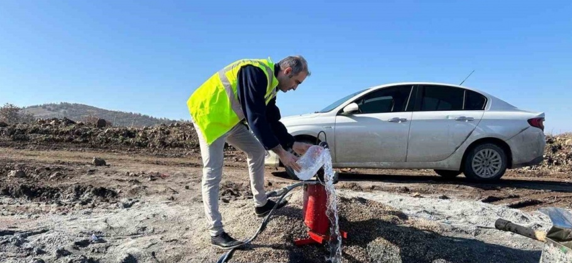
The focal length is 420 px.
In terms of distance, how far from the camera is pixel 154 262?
3373 mm

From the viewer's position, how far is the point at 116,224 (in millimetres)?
4421

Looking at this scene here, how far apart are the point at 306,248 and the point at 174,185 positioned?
342 cm

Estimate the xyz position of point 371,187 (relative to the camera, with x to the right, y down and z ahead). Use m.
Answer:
(1.36, 0.89, 6.68)

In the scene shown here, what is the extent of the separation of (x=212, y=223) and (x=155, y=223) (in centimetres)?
127

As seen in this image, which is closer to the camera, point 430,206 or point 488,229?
point 488,229

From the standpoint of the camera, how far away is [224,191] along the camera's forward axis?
5.84m

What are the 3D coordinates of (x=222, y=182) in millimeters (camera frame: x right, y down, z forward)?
(-1044, 827, 6845)

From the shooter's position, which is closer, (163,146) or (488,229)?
(488,229)

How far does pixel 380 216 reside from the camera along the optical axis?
13.4 ft

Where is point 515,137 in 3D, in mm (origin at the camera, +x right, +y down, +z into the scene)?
(3788, 98, 7014)

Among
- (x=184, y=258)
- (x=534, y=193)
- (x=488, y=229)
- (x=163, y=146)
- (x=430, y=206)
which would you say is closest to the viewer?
(x=184, y=258)

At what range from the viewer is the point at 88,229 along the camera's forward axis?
4214 mm

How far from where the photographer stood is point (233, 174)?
7741 mm

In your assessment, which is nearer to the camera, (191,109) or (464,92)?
(191,109)

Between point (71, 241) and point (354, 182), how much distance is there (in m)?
4.68

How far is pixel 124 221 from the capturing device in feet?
14.9

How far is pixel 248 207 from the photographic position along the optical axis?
441cm

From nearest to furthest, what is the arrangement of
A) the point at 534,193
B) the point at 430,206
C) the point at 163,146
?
the point at 430,206 → the point at 534,193 → the point at 163,146

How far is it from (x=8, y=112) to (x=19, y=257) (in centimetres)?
1786

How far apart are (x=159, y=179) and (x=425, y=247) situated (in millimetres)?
4579

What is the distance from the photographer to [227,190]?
19.2 feet

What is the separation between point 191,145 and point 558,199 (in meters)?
8.66
